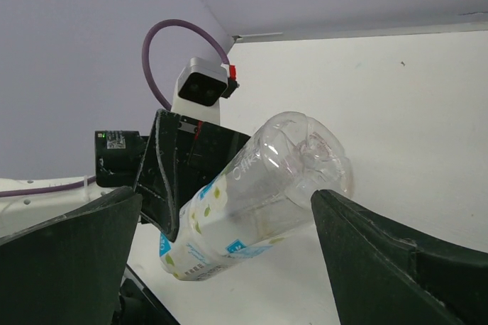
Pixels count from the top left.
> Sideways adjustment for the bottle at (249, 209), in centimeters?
right 1.3
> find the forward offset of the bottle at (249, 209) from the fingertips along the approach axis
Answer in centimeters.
0.6
